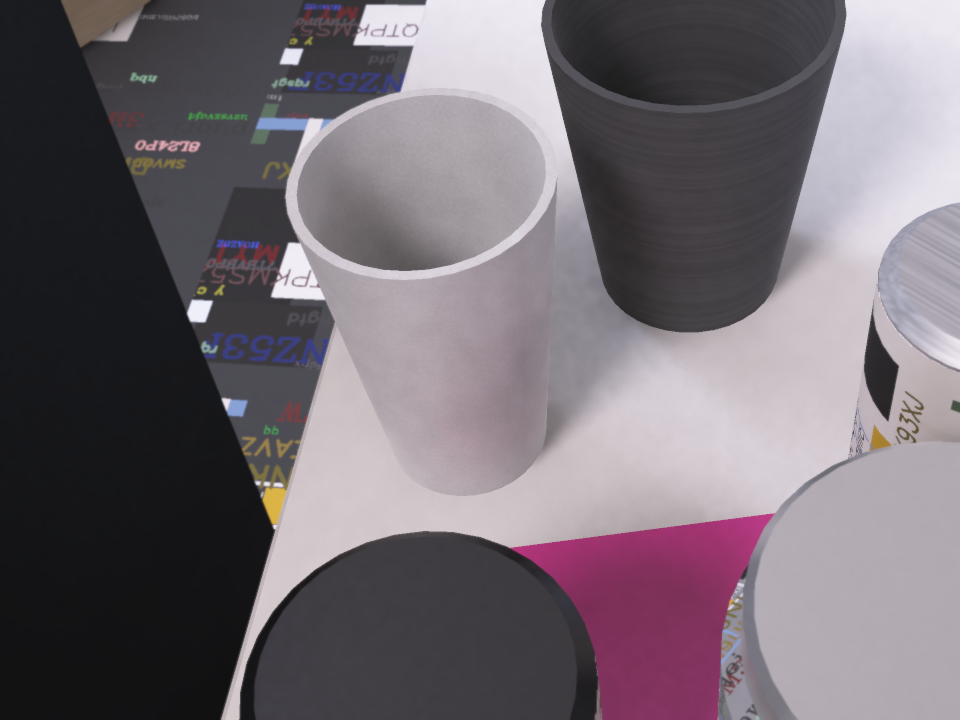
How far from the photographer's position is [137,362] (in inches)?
31.15

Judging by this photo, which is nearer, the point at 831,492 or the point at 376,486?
the point at 831,492

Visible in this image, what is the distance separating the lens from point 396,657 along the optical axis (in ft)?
0.96

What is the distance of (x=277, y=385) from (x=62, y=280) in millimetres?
603

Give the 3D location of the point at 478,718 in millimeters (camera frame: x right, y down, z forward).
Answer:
(0, 71, 282)

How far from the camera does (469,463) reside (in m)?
0.43

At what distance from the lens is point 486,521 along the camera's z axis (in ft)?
1.46

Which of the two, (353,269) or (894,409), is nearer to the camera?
(894,409)

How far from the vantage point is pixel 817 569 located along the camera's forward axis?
0.26 meters

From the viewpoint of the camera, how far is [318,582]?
0.31m

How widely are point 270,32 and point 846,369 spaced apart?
1.27 m

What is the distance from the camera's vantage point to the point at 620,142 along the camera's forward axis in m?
0.41

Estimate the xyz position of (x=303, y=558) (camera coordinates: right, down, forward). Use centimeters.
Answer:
(-5.5, 6.1, 44.3)

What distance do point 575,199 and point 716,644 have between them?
18.8cm

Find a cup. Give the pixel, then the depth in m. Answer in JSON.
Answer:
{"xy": [446, 324], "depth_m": 0.373}

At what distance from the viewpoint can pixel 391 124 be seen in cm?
40.5

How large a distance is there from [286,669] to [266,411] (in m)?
1.00

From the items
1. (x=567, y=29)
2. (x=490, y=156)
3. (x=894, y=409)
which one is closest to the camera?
(x=894, y=409)
